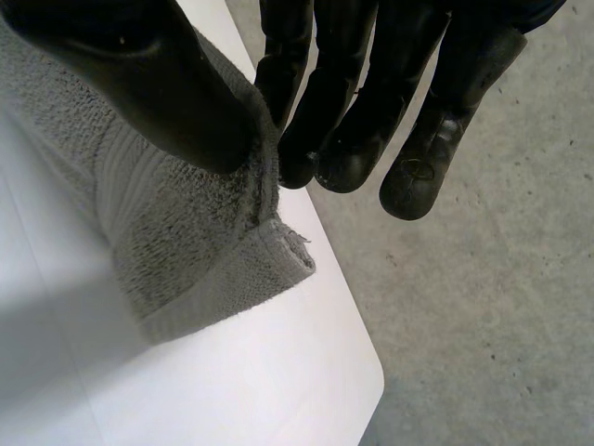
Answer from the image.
The camera is separated from point (30, 360) by 27.9 cm.
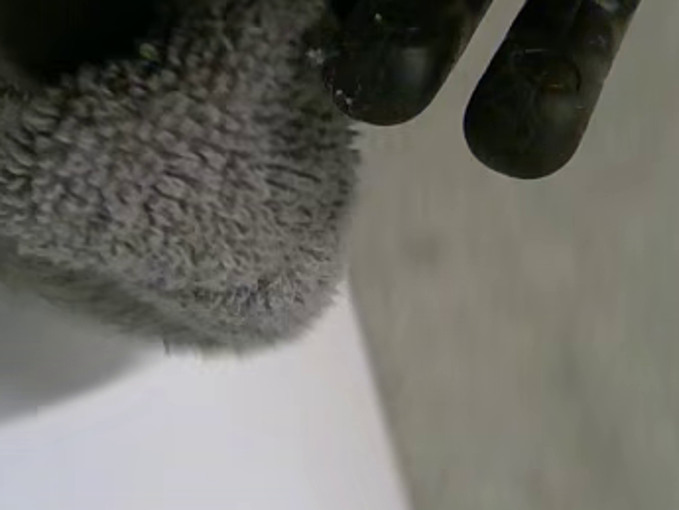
The camera is separated from point (642, 302) by 60.9 cm.
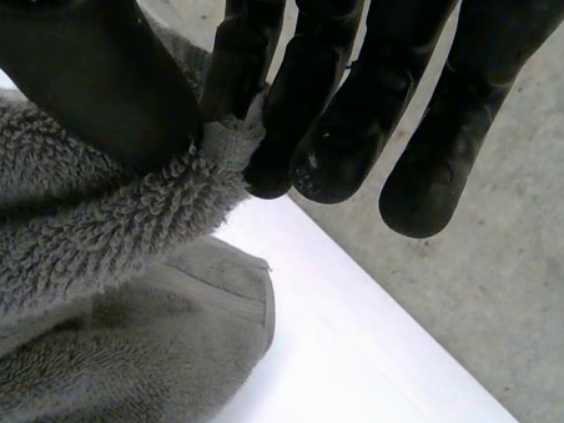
The camera is separated from point (512, 257) by 56.1 cm.
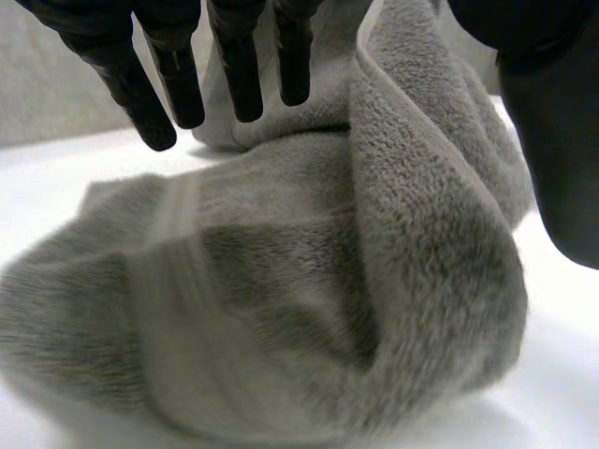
The camera is separated from point (26, 104) by 57.1 cm.
